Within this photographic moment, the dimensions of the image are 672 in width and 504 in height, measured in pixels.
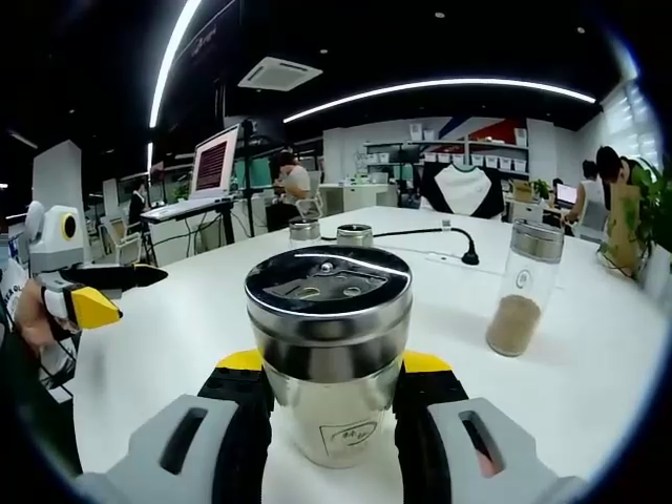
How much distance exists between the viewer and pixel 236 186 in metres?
1.764

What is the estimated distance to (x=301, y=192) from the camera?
217.0cm

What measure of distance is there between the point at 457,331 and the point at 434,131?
205.40 inches

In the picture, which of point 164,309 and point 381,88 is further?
point 381,88

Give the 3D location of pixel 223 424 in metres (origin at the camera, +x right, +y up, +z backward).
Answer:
(-0.033, -0.051, -0.044)

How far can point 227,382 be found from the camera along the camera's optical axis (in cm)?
6.9

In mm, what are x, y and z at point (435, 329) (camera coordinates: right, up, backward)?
(106, -81, -206)

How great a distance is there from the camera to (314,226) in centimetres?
30.7

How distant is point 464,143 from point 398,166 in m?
1.770

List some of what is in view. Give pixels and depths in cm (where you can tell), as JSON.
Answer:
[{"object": "white table", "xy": [189, 336], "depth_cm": 20.0}, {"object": "steel lid", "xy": [328, 289], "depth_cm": 6.5}, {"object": "glass seasoning bottle", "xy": [328, 420]}]

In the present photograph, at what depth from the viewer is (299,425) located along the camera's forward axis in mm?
72

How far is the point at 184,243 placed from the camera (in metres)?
1.450

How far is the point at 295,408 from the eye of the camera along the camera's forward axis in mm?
68

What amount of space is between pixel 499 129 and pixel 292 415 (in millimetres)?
5159

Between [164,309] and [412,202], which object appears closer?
[164,309]

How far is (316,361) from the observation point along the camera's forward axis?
2.24 inches

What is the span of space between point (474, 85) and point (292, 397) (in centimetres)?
462.2

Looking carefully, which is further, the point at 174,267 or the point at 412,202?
the point at 412,202
